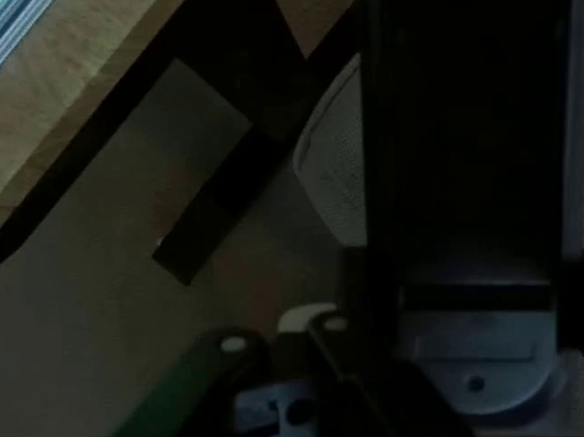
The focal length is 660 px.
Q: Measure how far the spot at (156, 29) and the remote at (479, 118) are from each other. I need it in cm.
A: Approx. 34.4 cm
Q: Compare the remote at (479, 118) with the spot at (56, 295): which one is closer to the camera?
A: The remote at (479, 118)
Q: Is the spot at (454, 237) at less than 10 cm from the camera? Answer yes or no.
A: No
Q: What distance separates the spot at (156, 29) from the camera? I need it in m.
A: Approx. 0.445 m
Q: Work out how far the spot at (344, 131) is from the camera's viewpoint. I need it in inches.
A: Approx. 17.2 in
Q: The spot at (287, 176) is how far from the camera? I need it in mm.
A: Approx. 1106 mm
